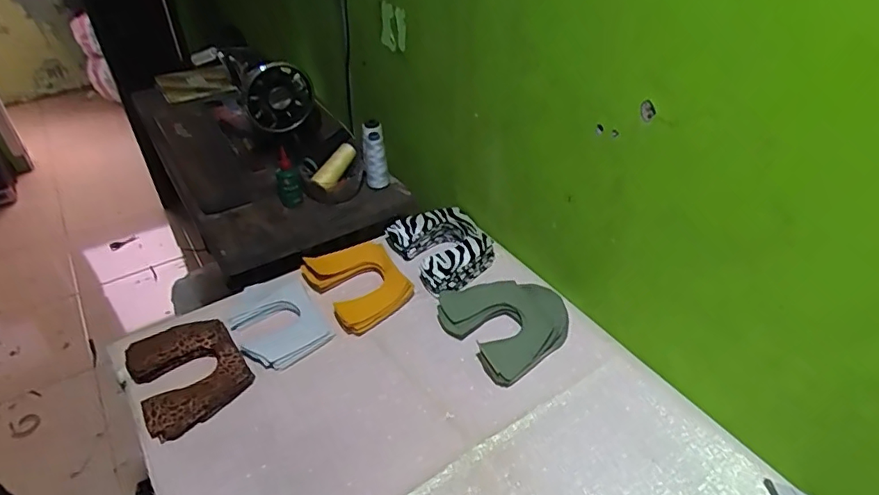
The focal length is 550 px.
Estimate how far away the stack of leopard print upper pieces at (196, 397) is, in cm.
73.5
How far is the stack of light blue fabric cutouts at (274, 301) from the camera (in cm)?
80.5
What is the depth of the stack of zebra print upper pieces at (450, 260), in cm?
90.8
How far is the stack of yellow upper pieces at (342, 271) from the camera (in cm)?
85.2
